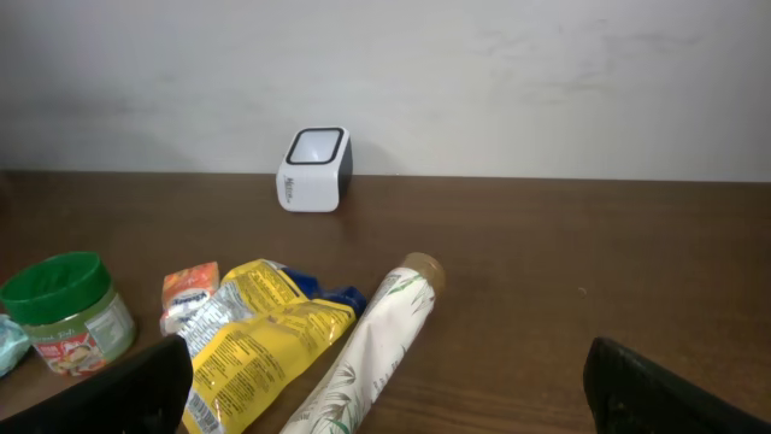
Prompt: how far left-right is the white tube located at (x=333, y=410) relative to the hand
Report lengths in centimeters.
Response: left 2.8 cm

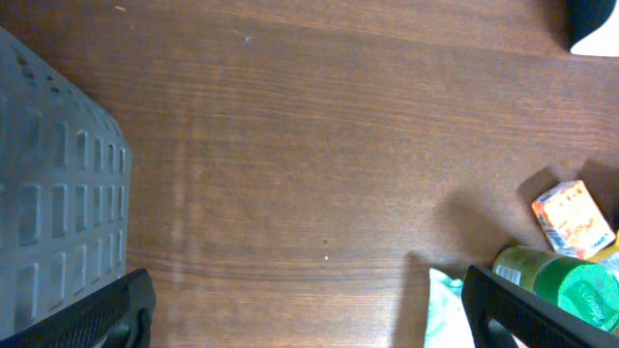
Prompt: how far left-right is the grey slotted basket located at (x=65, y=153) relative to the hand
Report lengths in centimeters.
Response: left 14.1 cm

